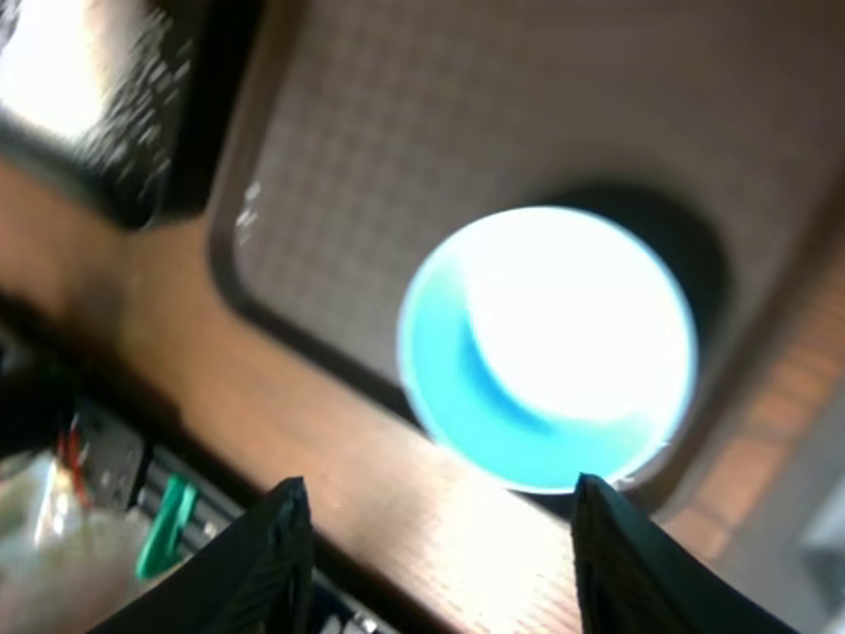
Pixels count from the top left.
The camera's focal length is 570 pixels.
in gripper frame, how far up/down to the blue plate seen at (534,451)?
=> Down: 9.8 centimetres
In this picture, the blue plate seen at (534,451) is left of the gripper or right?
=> Right
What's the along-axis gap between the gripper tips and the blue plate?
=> 14.4 centimetres
